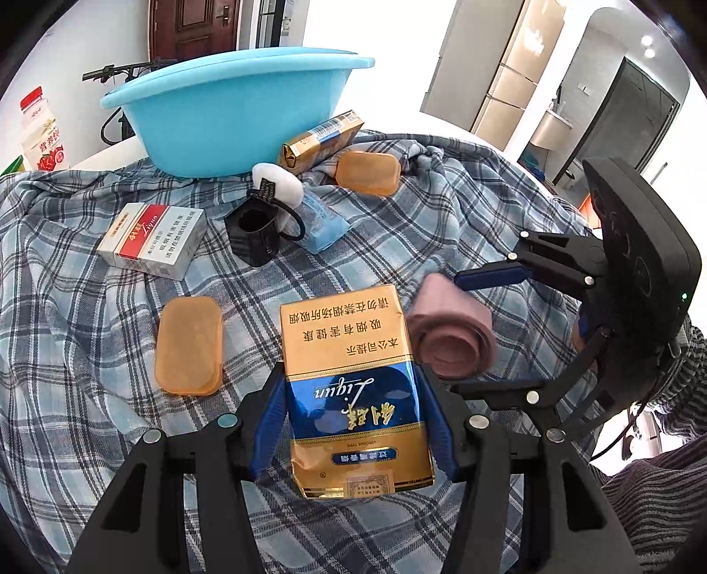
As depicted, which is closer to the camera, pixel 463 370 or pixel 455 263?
pixel 463 370

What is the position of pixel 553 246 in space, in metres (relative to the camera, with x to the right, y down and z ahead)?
(0.148, -0.039, 0.159)

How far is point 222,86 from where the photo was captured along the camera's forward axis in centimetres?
12.7

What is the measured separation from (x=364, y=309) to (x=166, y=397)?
130 millimetres

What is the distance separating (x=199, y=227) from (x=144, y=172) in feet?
0.50

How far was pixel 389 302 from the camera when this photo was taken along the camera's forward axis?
4.44 inches

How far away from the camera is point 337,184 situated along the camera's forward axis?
24.9cm

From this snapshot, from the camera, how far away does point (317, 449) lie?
0.09 m

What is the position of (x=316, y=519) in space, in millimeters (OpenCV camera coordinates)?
(-18, 106, 98)

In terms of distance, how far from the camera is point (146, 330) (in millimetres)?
140

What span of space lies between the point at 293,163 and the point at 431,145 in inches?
7.57

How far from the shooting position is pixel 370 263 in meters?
0.21

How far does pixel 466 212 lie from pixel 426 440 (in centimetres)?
24.2

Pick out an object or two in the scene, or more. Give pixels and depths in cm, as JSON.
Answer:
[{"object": "blue basin", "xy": [230, 111], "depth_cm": 15.1}, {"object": "gold-and-blue cigarette carton", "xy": [354, 353], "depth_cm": 10.5}, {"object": "black cup", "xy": [254, 234], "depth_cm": 15.9}, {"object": "white-and-red carton", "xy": [150, 239], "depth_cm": 15.7}, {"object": "roll", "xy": [451, 336], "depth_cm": 14.7}, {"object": "blue packet", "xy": [323, 221], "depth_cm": 19.7}]

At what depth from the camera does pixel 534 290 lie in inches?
9.40

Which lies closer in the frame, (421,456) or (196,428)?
(421,456)

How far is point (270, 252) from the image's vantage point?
0.613ft

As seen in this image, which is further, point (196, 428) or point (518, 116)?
point (518, 116)
